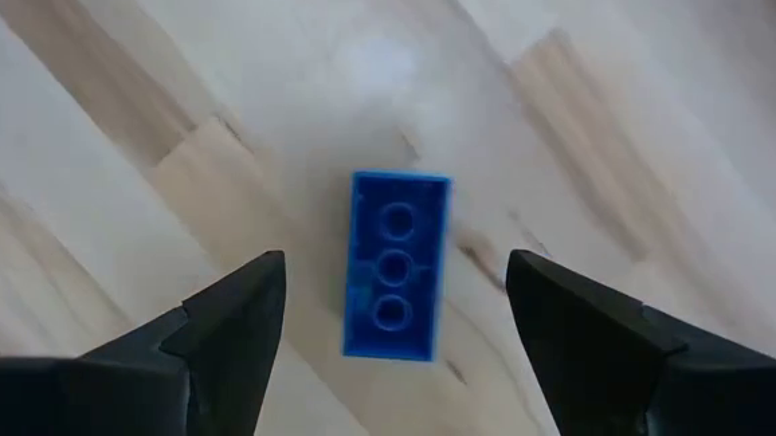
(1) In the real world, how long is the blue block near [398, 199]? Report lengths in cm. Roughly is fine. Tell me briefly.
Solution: The longest measurement of the blue block near [398, 199] is around 6 centimetres.
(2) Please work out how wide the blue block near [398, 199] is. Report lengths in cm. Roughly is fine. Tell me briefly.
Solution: To grasp the blue block near [398, 199], the gripper must open about 3 centimetres.
